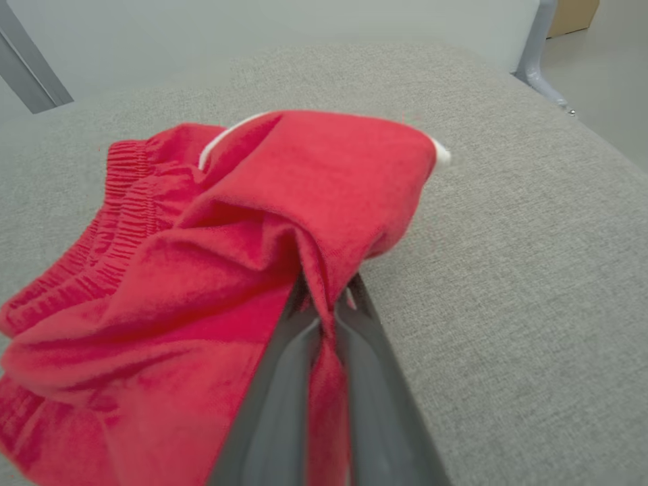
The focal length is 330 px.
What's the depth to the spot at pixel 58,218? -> 7.7 inches
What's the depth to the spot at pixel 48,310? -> 4.9 inches
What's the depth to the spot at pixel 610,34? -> 43.5 inches
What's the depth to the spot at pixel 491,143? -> 8.6 inches
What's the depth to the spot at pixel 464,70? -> 11.2 inches
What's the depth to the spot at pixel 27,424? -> 4.5 inches
